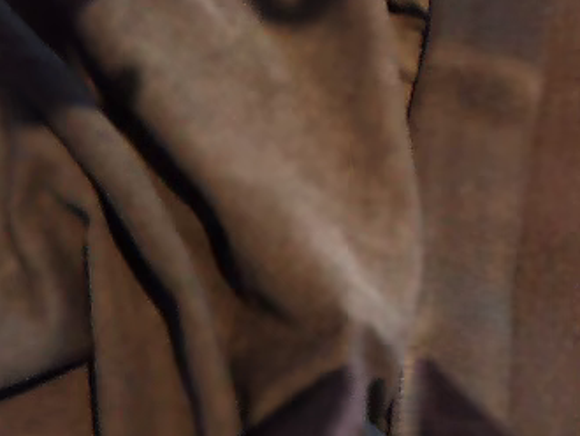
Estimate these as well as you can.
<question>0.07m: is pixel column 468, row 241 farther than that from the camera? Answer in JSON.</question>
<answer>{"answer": true}</answer>
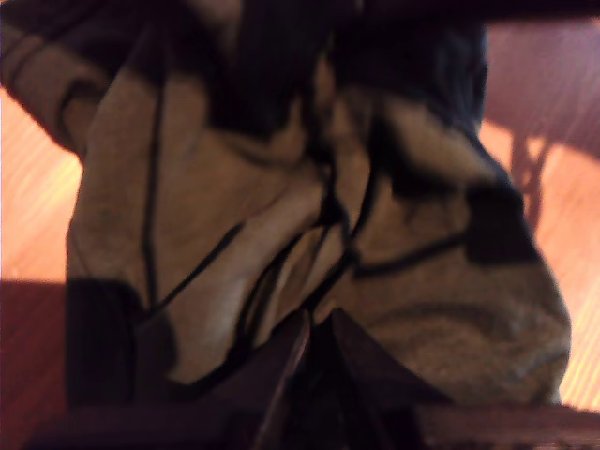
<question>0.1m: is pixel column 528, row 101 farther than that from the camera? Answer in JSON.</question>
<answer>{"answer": true}</answer>
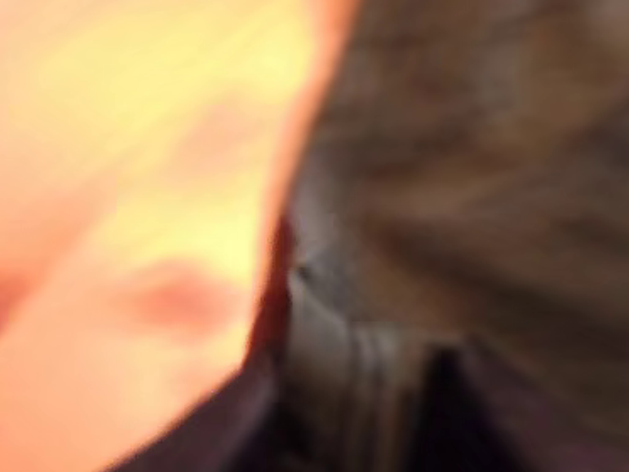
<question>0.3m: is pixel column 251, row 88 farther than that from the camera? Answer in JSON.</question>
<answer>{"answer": false}</answer>
